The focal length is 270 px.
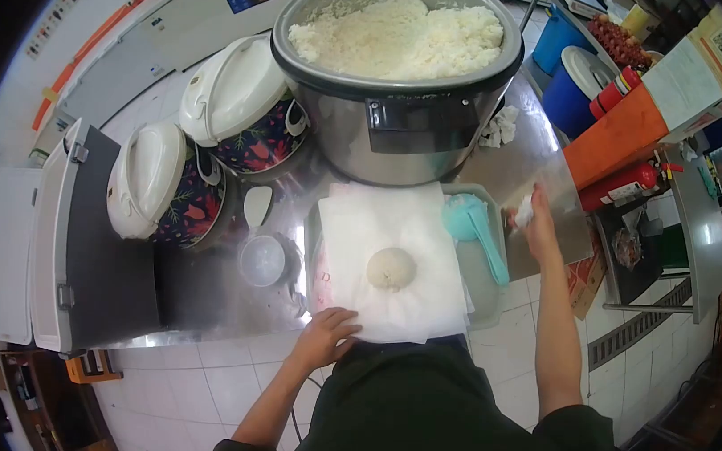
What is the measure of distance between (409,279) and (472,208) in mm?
184

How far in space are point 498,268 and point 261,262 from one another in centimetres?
47.3

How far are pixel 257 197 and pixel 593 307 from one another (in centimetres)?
183.1

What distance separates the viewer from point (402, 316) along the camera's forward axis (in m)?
0.490

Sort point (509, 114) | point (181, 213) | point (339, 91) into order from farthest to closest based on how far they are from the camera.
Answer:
point (509, 114), point (181, 213), point (339, 91)

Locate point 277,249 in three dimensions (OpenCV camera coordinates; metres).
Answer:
(-0.158, 0.043, 0.499)

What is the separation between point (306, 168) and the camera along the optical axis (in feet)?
2.323

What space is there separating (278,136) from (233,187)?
222 mm

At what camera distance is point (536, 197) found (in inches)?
15.27

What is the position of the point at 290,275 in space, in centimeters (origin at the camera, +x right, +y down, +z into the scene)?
(-14.8, 10.0, 54.9)

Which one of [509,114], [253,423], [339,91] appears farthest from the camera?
[509,114]

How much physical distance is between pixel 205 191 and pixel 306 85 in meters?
0.337

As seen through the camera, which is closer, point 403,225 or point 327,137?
point 327,137

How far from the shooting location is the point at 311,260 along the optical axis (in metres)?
0.540

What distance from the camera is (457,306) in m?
0.484

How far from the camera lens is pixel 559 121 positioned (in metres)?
1.268

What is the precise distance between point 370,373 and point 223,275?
40.2 cm

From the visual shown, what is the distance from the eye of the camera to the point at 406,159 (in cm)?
51.7

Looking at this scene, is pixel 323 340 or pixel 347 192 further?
pixel 347 192

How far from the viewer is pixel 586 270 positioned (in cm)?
122.5

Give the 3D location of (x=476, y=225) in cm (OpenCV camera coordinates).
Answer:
(21.5, -0.2, 48.3)

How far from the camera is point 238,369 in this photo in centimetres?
128.7
